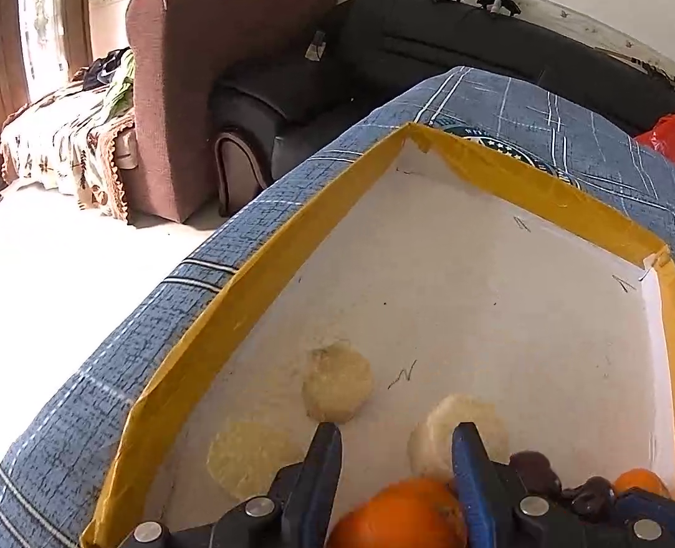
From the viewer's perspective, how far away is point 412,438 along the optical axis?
13.6 centimetres

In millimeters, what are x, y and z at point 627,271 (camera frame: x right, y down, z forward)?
(221, -10, 234)

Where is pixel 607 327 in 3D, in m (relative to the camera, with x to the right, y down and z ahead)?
(0.169, 0.029, 0.196)

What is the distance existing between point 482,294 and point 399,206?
0.263ft

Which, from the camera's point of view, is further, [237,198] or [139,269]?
[237,198]

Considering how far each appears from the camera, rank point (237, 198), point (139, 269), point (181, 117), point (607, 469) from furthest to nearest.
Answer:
point (237, 198), point (139, 269), point (181, 117), point (607, 469)

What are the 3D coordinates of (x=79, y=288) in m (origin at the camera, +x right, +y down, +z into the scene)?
(-0.945, 0.009, 1.168)

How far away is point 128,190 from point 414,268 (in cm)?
147.4

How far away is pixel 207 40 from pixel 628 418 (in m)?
1.283

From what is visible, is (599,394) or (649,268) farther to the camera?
(649,268)

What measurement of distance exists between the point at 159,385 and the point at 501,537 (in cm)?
10.8

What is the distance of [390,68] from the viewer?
129.8 centimetres

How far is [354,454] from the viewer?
137 millimetres

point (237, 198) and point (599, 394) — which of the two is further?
point (237, 198)

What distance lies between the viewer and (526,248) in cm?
23.7

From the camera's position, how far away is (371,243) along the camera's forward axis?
0.716 feet

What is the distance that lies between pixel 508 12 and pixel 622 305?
1506 millimetres

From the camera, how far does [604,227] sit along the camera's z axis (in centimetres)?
23.4

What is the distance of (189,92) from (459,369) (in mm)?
1208

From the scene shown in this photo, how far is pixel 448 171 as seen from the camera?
10.68 inches

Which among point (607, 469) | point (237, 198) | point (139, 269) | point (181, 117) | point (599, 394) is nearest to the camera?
point (607, 469)

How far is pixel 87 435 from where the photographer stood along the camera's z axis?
0.411 ft

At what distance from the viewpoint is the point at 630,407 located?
0.156 meters
